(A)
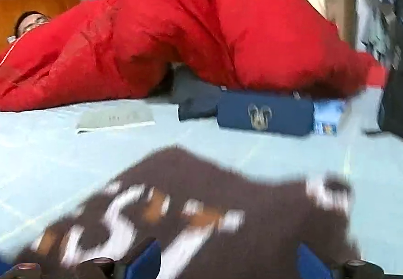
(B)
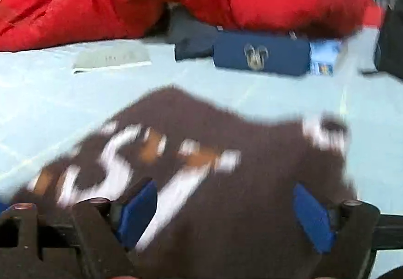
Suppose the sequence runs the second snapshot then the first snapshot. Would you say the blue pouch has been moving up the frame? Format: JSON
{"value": "no"}

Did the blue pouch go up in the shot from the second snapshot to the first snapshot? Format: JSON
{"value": "no"}

